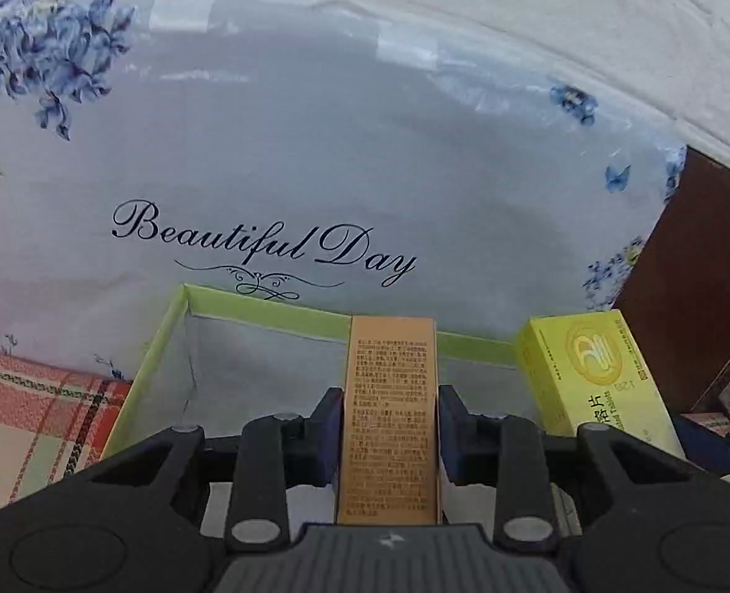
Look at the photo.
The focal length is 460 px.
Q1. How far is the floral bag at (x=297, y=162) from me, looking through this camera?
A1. 217 millimeters

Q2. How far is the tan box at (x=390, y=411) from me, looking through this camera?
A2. 137 millimeters

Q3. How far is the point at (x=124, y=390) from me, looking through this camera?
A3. 296 millimeters

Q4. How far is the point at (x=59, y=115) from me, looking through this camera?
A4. 185 millimeters

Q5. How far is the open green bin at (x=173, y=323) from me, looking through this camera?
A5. 237 millimeters

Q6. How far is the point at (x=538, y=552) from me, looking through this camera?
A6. 55 millimeters

